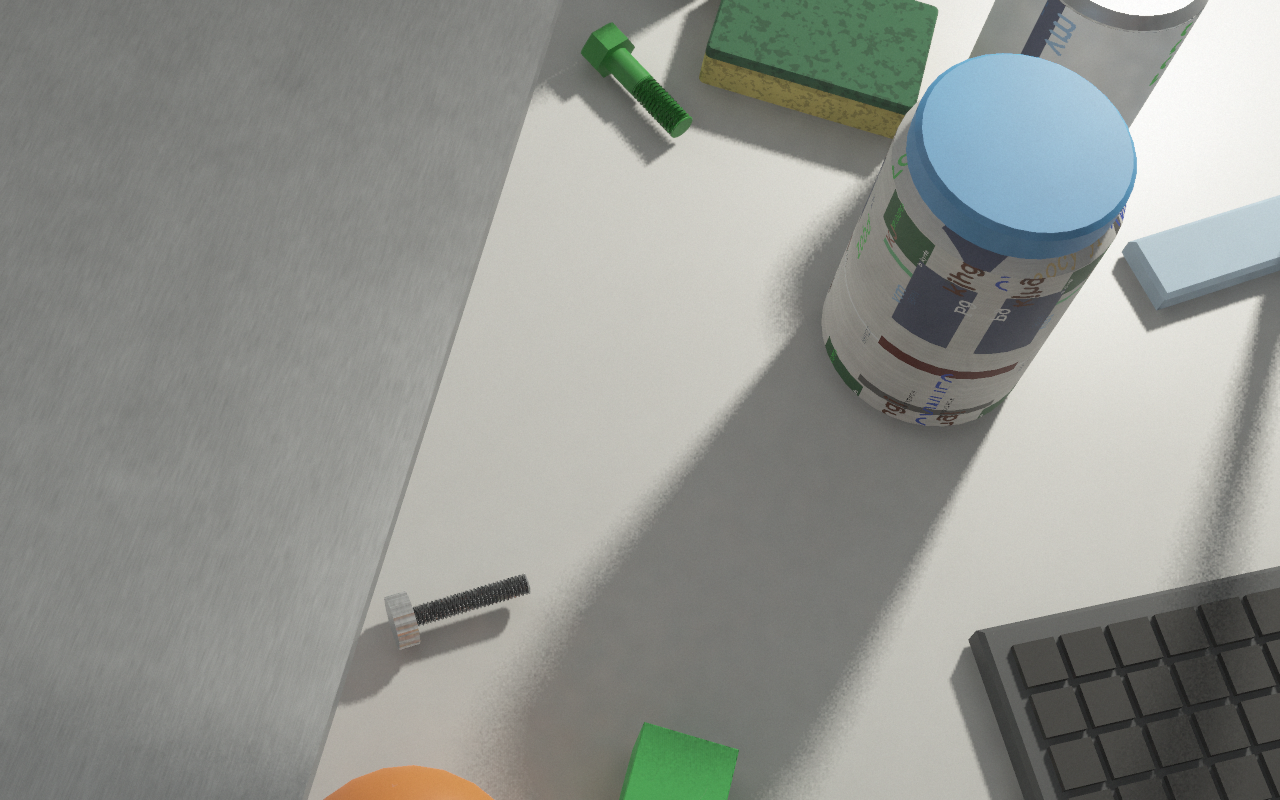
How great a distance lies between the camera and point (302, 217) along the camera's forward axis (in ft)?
4.666

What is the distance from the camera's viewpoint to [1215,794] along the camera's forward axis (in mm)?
608

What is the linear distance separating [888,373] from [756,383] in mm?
56

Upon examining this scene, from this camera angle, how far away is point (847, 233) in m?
0.719

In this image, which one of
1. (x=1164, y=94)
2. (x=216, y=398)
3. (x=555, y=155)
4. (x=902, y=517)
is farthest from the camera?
(x=216, y=398)

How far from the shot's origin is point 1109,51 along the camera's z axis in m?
0.660

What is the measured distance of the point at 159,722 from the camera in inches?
47.96

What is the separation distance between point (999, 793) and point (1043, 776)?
0.061 feet

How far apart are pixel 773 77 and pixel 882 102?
4.7 centimetres

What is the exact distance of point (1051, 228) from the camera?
563mm

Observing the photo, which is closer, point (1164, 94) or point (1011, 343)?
point (1011, 343)

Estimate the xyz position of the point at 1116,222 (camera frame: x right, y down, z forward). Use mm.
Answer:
(162, -60, 590)

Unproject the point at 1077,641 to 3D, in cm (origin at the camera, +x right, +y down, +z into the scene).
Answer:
(15.9, 8.8, 62.8)

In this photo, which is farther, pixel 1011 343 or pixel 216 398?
pixel 216 398

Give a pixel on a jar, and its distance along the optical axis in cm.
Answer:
(977, 237), 56.9 cm

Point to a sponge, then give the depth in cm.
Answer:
(824, 56), 72.9 cm

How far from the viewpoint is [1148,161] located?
2.481 feet

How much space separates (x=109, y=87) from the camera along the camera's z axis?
57.37 inches

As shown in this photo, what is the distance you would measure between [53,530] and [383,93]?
469mm
